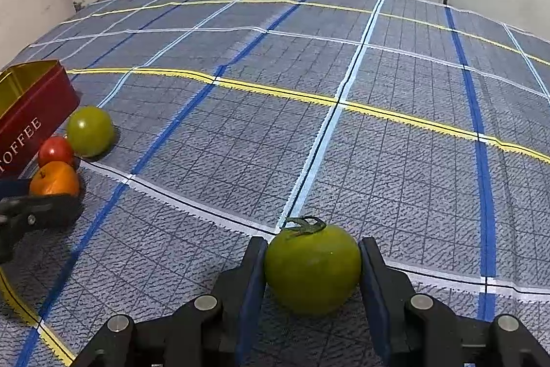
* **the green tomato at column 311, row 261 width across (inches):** 1.3
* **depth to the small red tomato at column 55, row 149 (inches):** 5.9
